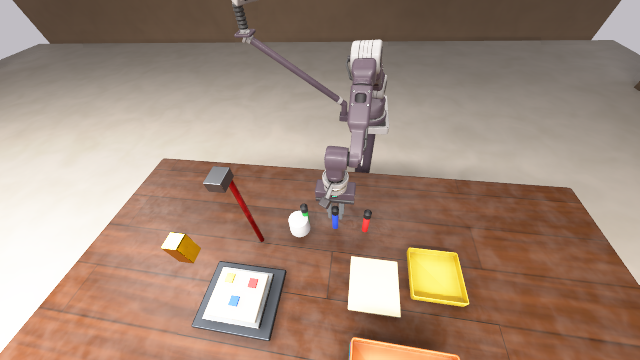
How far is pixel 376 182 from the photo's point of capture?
907 millimetres

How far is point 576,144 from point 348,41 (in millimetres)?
3507

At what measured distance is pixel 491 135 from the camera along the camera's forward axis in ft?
7.55

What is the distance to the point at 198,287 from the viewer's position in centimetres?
68.5

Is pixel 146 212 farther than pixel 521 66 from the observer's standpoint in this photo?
No

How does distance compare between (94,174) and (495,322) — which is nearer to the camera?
(495,322)

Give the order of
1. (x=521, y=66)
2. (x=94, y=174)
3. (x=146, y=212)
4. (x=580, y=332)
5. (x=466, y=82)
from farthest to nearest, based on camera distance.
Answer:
1. (x=521, y=66)
2. (x=466, y=82)
3. (x=94, y=174)
4. (x=146, y=212)
5. (x=580, y=332)

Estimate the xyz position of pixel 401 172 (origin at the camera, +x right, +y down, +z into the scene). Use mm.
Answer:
(732, -67, 2052)

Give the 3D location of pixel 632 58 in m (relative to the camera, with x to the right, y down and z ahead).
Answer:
(4.318, -1.679, 3.157)

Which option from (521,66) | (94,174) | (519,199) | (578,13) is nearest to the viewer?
(519,199)

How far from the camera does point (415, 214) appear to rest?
2.637 feet

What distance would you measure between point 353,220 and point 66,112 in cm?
432.9

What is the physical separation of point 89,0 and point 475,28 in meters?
6.92

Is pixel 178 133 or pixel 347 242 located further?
pixel 178 133

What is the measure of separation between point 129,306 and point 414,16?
478.4cm

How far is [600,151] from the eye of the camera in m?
2.08

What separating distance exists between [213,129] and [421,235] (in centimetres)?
256.5

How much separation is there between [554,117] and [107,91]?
5785mm

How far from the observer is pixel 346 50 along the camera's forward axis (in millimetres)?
3893

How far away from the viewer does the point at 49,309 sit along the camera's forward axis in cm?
66.8

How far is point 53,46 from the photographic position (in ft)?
16.15

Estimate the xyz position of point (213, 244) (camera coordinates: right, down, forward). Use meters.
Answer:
(-0.360, 0.218, 0.773)

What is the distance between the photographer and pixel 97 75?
3805mm
